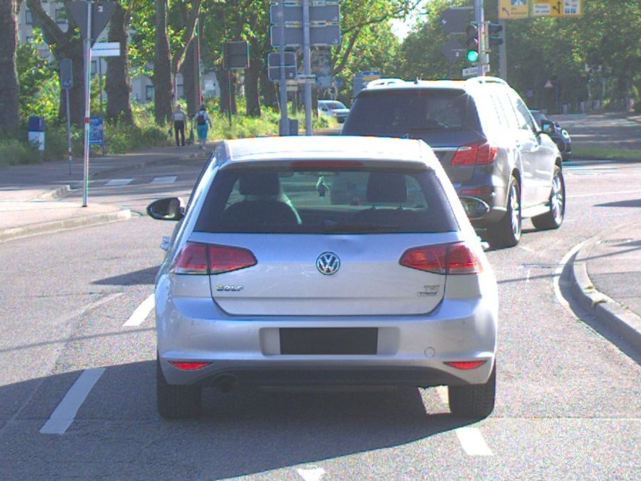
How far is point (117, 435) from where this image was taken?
12.3 m

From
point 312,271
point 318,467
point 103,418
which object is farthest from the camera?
point 103,418

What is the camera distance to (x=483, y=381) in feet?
39.3

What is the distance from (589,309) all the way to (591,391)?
17.8 ft

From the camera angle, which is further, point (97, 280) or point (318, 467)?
point (97, 280)

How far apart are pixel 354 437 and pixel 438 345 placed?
27.7 inches

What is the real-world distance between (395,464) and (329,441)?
2.56ft

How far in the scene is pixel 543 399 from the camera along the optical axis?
13.8 meters

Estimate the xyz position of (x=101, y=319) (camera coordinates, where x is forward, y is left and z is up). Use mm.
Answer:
(18818, 1666, -591)

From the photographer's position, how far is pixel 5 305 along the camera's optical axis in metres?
20.8

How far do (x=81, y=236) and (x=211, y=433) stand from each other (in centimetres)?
1922

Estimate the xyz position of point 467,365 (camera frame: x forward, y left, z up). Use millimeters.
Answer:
(11812, -704, -592)

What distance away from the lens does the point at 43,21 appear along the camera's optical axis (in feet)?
243

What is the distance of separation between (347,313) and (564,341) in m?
5.40

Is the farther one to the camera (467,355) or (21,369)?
(21,369)

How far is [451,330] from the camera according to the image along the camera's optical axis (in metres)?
11.8

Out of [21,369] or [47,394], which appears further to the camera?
[21,369]

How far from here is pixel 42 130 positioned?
72.5 m

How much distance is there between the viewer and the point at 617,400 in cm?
1376

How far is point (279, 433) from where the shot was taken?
12.3 meters

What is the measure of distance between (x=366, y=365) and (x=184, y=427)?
1214 mm

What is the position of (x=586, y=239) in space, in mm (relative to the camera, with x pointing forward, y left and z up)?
(27747, -2986, 10)

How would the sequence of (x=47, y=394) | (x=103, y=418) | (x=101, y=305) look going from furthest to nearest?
(x=101, y=305), (x=47, y=394), (x=103, y=418)
